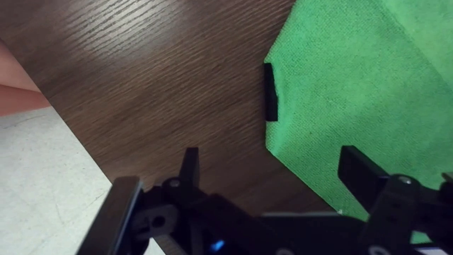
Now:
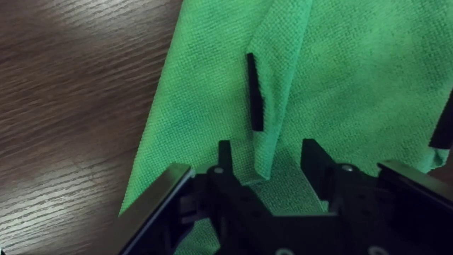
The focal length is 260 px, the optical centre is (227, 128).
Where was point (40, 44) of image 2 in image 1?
[194, 117]
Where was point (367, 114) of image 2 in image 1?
[438, 125]
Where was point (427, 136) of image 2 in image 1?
out of view
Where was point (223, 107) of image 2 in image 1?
[326, 138]
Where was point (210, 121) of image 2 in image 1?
[317, 150]
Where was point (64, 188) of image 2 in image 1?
hidden
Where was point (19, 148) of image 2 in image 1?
hidden
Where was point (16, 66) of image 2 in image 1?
[178, 134]
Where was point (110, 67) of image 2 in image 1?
[241, 124]
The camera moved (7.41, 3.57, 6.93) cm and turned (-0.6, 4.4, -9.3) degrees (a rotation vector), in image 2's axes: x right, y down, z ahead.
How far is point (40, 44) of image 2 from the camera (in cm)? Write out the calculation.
In image 1: (194, 117)
Lens distortion: small
Without the rotation = (194, 117) rotated by (0.6, -4.4, 9.3) degrees = (176, 107)
Disparity in x = 176 - 40 = 136 px
Pixels from centre = 176 - 227 = -51 px
Depth = (focal length × move right - pixels from centre × move ahead) / disparity = (260 × 7.41 - (-51) × 6.93) / 136 = (1926.6 - (-353.43)) / 136 = 2280.03 / 136 = 16.8 cm
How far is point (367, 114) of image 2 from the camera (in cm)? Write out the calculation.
In image 1: (438, 125)
Lens distortion: small
Without the rotation = (438, 125) rotated by (0.6, -4.4, 9.3) degrees = (405, 153)
Disparity in y = 153 - 114 = 39 px
Pixels from centre = 153 - 128 = 25 px
Depth = (focal length × move down - pixels from centre × move ahead) / disparity = (260 × 3.57 - 25 × 6.93) / 39 = (928.2 - 173.25) / 39 = 754.95 / 39 = 19.4 cm
